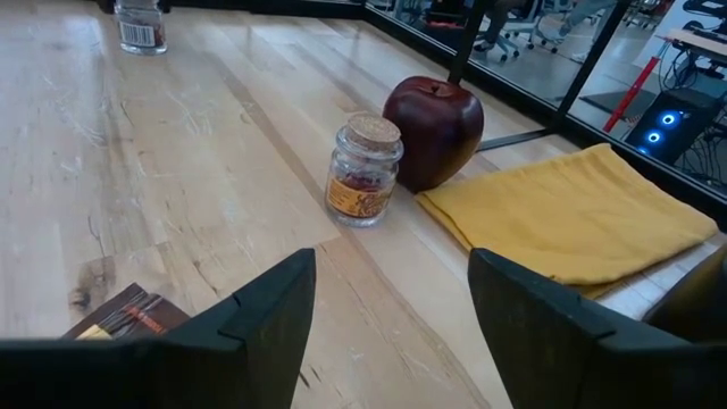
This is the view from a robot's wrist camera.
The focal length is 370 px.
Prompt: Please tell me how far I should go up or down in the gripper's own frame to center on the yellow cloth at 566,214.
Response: Down 2.0 inches

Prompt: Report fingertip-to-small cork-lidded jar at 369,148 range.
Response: Approximately 4.2 inches

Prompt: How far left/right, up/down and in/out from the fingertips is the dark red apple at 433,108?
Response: Right 1.3 inches, up 1.2 inches and forward 5.3 inches

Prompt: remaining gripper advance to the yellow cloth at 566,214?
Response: Approximately 6.3 inches

